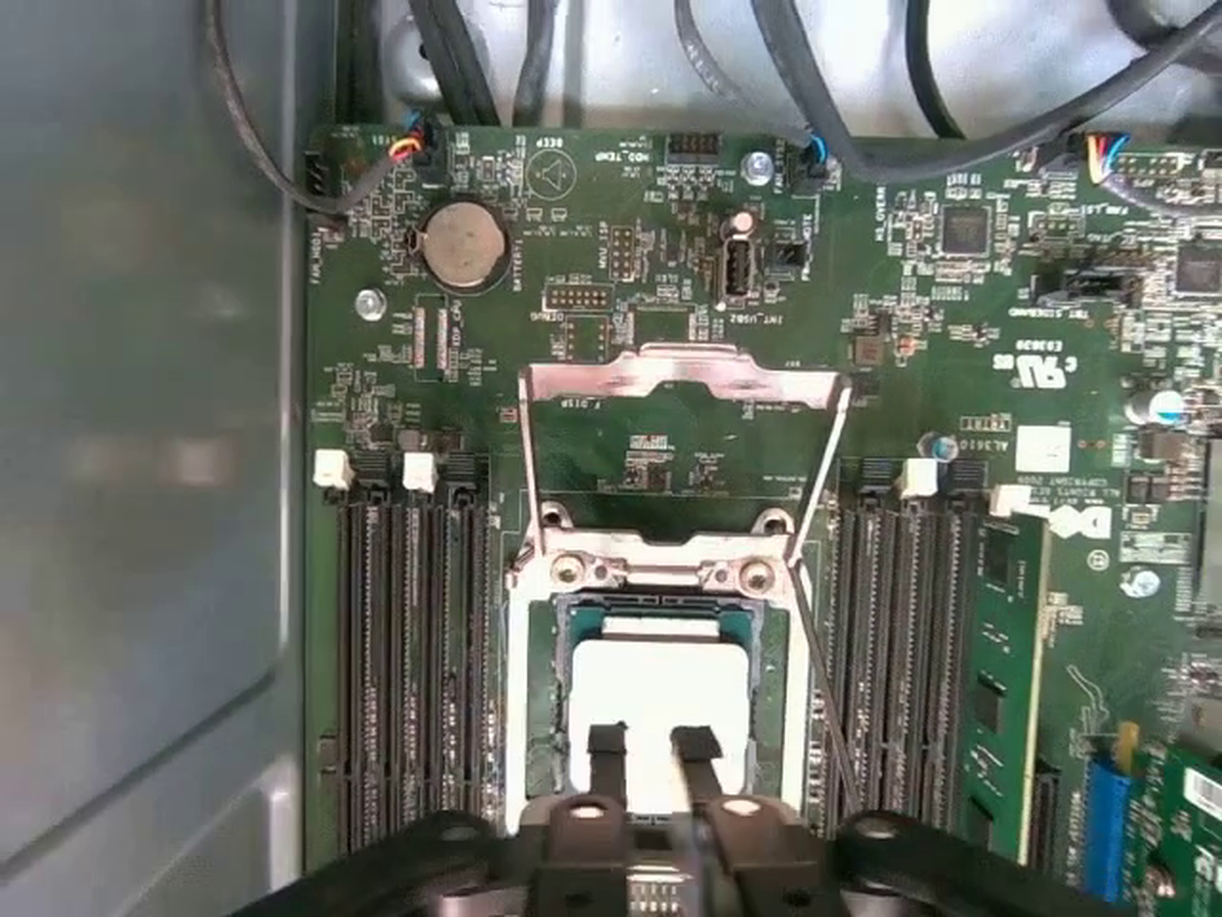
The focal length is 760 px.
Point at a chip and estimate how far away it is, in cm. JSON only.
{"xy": [965, 224], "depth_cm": 18.7}
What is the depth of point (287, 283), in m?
0.185
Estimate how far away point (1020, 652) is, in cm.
16.5
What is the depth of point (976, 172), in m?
0.187
